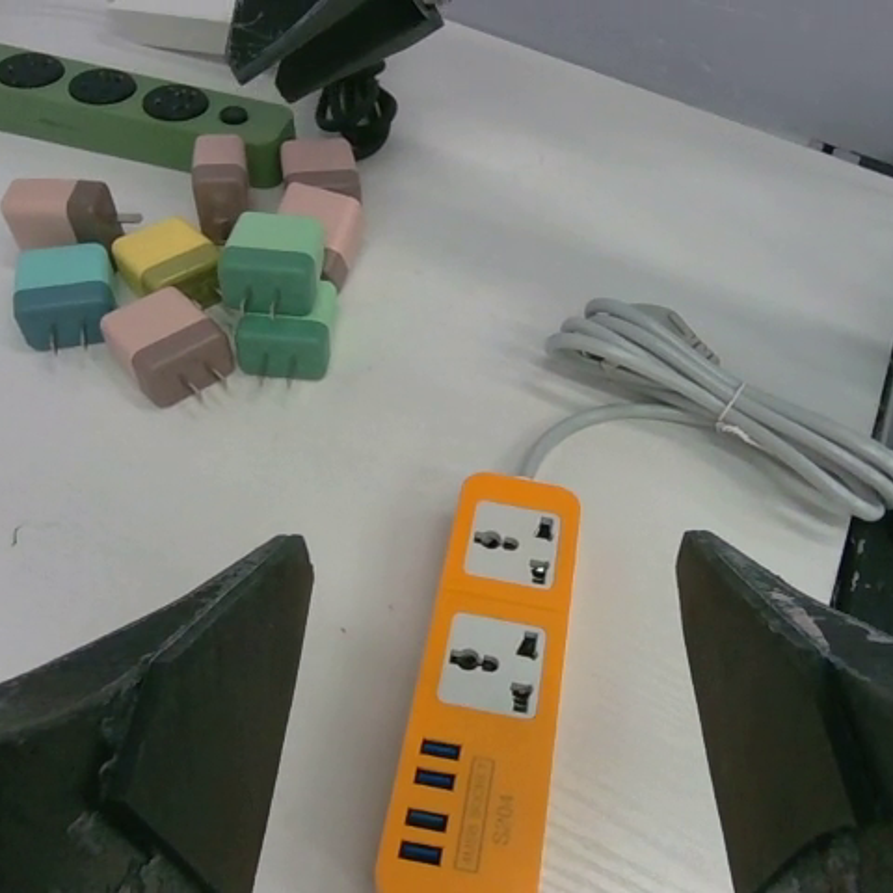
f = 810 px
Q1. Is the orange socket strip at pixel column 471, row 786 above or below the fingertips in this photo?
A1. below

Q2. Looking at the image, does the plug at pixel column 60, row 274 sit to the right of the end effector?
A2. no

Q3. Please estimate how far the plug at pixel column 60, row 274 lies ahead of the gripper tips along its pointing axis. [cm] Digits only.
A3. 22.1

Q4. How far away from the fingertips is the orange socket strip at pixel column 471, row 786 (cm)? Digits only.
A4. 13.3

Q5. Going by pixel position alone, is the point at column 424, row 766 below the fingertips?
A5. yes

